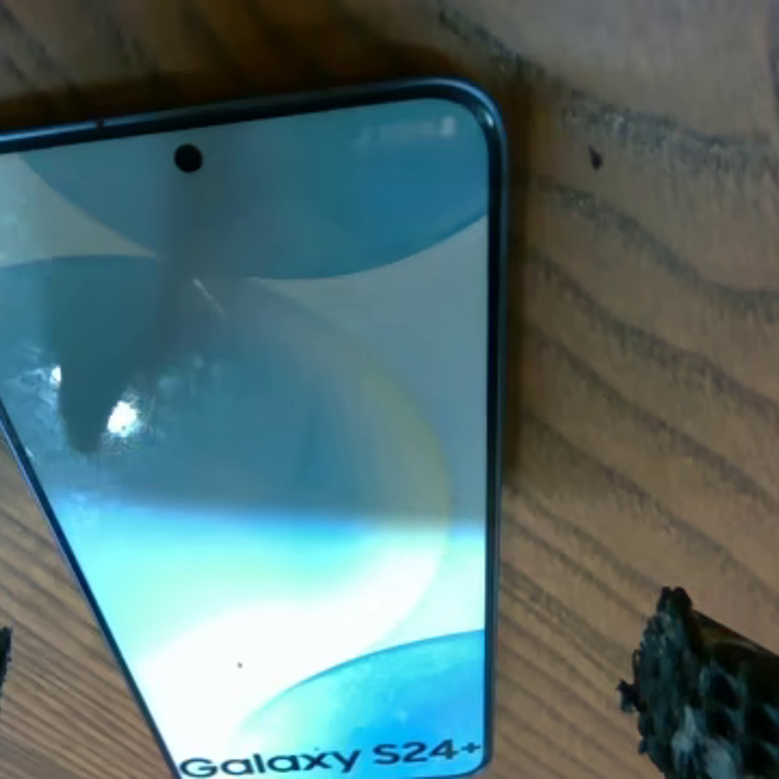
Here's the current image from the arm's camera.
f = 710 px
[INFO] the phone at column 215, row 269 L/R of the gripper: left
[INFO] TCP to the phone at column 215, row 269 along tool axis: 19 millimetres
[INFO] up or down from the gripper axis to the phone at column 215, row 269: up
